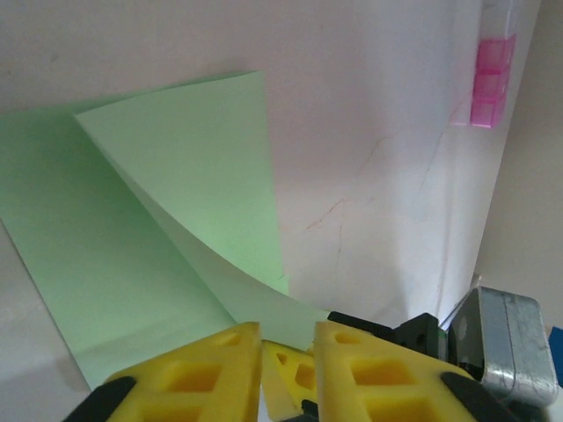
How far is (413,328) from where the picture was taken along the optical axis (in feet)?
0.65

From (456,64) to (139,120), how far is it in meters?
0.30

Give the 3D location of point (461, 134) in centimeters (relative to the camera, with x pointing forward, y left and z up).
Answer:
(36.1, -18.9, 7.9)

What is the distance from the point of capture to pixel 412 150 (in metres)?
0.28

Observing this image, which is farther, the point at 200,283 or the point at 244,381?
the point at 200,283

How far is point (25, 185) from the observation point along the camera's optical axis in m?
0.09

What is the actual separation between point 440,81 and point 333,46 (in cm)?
15.4

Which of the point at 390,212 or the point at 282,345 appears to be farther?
the point at 390,212

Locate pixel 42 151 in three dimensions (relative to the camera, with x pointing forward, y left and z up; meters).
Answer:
(0.094, 0.066, 0.016)

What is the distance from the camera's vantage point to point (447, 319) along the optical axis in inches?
21.20

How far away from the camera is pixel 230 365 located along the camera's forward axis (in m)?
0.07

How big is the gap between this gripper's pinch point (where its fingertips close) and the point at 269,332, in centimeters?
7.6

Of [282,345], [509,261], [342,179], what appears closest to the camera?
[282,345]

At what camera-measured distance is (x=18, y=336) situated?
0.333 feet

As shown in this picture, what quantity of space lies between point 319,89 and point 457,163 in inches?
10.53

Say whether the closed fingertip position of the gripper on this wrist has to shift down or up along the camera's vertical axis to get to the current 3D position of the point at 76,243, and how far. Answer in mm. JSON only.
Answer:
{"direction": "up", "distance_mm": 25}

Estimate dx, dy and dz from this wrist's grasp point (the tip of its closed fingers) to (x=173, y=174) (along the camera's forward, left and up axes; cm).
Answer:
(3.2, 4.1, 4.8)

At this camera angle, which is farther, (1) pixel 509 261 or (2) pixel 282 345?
(1) pixel 509 261

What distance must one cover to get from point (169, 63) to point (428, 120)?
0.781 feet

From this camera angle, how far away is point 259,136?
15.2 centimetres

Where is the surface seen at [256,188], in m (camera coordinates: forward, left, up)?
(0.159, 0.012, 0.010)

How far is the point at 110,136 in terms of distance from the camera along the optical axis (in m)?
0.11

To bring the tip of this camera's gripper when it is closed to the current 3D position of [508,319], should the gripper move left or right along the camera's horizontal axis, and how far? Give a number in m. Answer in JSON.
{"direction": "right", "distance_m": 0.085}

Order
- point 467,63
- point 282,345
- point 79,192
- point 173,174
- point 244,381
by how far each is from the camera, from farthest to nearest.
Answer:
point 467,63
point 282,345
point 173,174
point 79,192
point 244,381

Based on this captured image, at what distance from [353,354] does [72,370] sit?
100 mm

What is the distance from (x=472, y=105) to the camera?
0.36 meters
